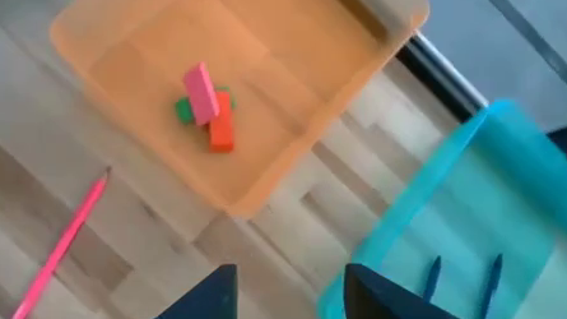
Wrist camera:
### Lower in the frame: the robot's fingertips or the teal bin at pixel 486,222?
the robot's fingertips

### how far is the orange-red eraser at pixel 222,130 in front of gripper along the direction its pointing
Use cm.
24.8 centimetres

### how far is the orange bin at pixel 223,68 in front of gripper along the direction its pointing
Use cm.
29.2 centimetres

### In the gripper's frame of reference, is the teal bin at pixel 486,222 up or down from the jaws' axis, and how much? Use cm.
10.1 centimetres down

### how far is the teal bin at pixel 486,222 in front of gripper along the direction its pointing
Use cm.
28.7 centimetres

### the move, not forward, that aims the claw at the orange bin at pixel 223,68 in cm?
4.2 centimetres to the left, 4.5 centimetres up

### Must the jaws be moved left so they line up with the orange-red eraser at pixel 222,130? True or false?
true

